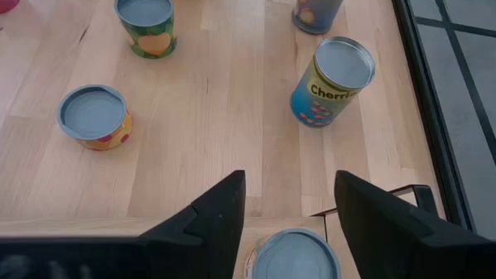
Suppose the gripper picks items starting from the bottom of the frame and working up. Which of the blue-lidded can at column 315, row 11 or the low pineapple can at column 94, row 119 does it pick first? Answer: the low pineapple can
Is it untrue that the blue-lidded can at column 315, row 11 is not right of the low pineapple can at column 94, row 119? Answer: yes
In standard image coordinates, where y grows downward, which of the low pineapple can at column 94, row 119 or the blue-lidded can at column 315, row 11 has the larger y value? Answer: the low pineapple can
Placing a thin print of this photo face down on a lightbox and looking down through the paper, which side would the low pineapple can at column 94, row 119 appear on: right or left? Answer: right
